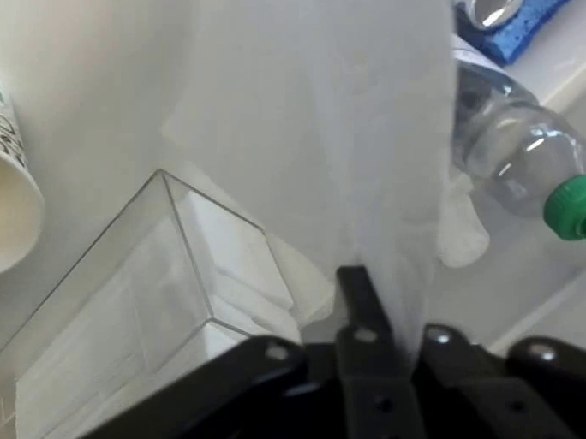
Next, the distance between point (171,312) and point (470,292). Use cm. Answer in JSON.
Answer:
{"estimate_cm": 38.6}
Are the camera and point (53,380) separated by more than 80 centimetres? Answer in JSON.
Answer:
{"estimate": false}
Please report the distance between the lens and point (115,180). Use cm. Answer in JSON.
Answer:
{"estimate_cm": 45.0}
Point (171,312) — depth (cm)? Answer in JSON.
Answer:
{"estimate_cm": 42.3}
